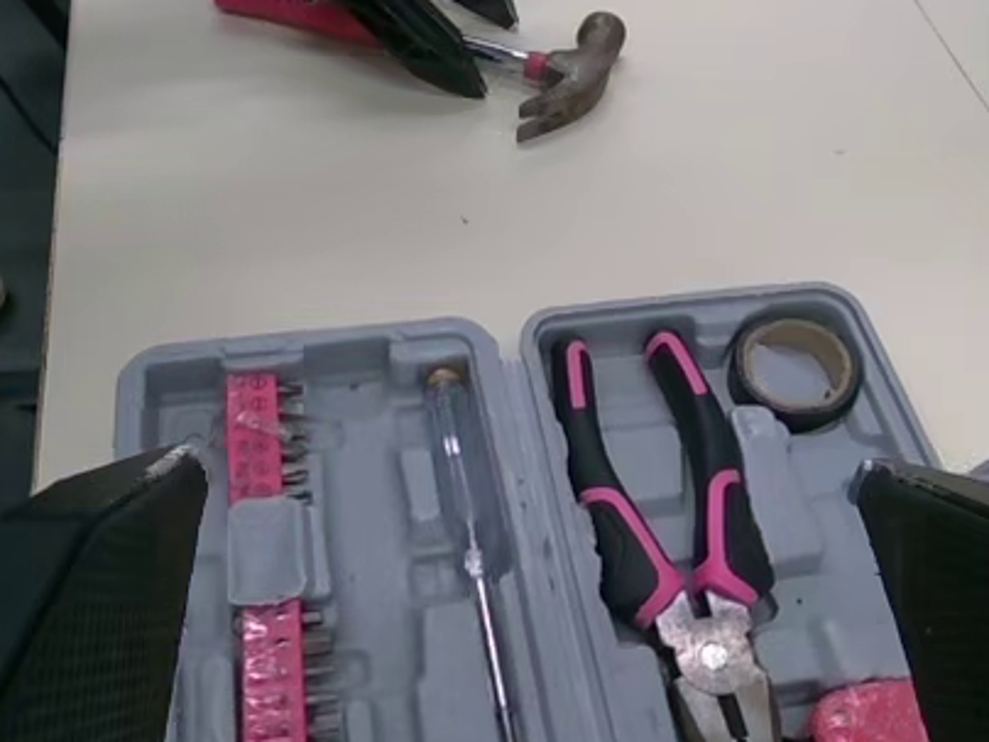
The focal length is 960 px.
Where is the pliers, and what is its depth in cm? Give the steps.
Location: (694, 618)
Endpoints: (605, 604), (768, 561)
Size in pixels = √((768 - 605)² + (604 - 561)²) = 169 px
Physical size ≈ 5.0 cm
Distance from the camera = focal length · physical size / size in pixels = 960 · 5.0 / 169 = 28.4 cm
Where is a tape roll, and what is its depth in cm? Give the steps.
Location: (791, 334)
Endpoints: (733, 340), (854, 400)
Size in pixels = √((854 - 733)² + (400 - 340)²) = 135 px
Physical size ≈ 4.3 cm
Distance from the camera = focal length · physical size / size in pixels = 960 · 4.3 / 135 = 30.6 cm
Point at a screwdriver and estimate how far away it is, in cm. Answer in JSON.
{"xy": [471, 505], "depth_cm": 29.1}
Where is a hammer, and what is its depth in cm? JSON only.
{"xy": [574, 77], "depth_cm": 39.6}
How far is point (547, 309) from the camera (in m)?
0.321
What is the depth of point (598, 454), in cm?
29.6
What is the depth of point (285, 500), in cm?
28.4
